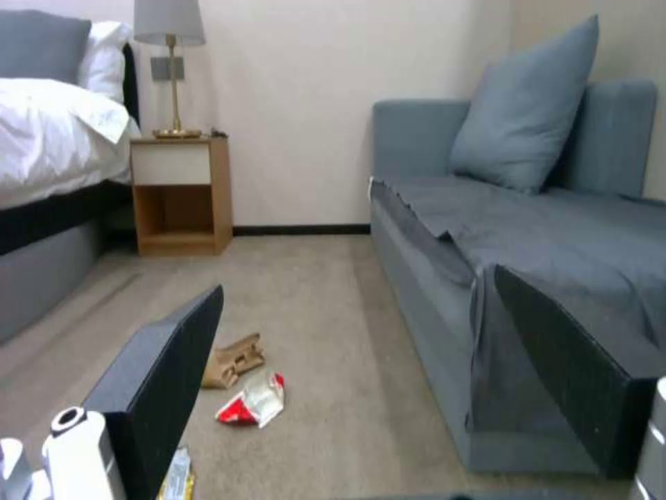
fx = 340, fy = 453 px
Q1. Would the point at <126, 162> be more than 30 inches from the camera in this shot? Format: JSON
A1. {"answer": true}

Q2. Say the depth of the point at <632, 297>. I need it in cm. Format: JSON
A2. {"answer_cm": 50.6}

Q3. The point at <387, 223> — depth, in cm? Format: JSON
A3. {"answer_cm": 121.3}

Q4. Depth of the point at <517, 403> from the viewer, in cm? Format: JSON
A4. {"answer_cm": 53.0}

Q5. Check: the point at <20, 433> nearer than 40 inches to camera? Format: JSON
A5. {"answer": true}

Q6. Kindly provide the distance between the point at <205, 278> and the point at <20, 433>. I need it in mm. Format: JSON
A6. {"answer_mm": 791}

